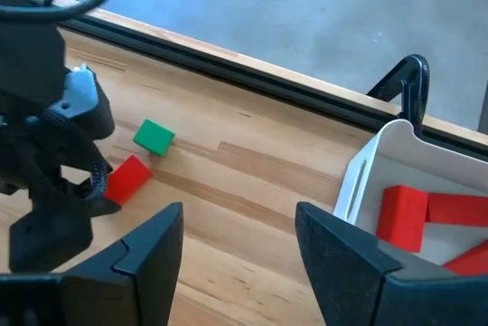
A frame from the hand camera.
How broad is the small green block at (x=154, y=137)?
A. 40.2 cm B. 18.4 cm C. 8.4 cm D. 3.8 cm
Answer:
D. 3.8 cm
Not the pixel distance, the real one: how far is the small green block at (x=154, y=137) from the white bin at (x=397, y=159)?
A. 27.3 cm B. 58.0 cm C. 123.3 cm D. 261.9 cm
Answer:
A. 27.3 cm
